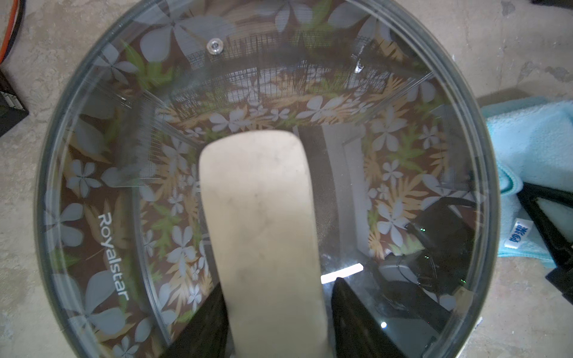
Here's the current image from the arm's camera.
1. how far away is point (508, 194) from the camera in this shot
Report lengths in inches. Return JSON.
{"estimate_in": 8.8}
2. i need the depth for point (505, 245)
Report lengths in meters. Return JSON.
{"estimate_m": 0.217}
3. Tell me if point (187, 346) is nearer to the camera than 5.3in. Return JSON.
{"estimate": true}
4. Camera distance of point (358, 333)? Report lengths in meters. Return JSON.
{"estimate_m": 0.064}
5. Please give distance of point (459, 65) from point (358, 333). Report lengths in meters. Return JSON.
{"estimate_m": 0.301}
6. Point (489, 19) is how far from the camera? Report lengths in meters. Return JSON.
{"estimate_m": 0.235}
